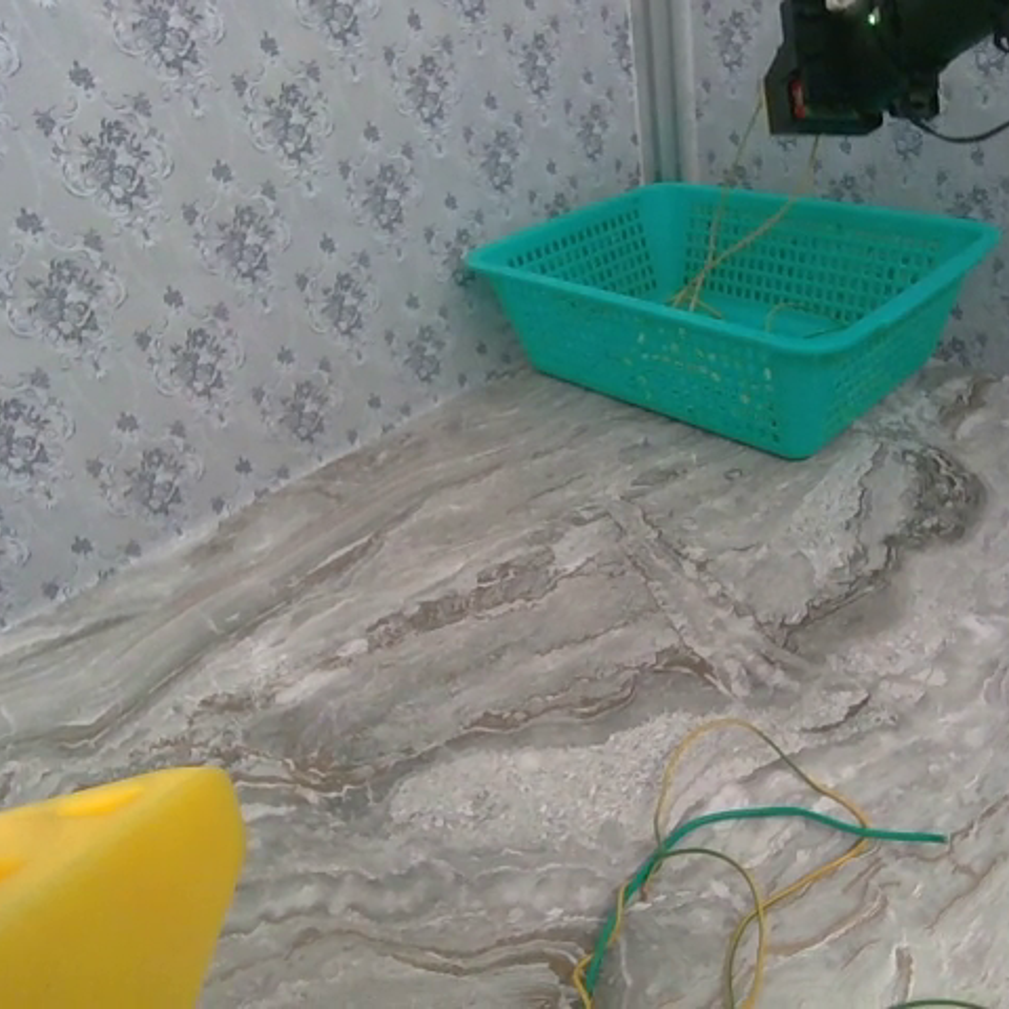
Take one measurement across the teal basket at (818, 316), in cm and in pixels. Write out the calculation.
Physical size ≈ 34.6 cm
Edge pixels: (493, 284), (934, 347)
Apparent size = √((934 − 493)² + (347 − 284)²) = 445 px
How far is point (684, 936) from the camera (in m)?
0.308
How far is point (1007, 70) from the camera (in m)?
0.603
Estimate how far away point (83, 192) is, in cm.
47.6
